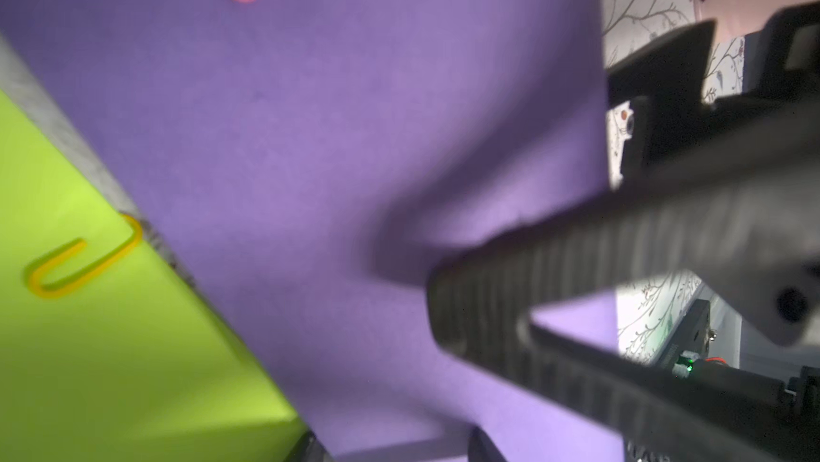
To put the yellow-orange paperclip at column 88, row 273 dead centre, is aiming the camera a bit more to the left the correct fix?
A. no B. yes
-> B.
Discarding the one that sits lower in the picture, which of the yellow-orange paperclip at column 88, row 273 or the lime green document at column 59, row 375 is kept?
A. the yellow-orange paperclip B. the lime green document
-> A.
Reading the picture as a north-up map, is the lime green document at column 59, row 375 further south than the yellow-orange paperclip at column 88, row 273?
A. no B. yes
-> B.
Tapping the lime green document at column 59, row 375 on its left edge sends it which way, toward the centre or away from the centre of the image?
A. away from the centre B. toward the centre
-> B.
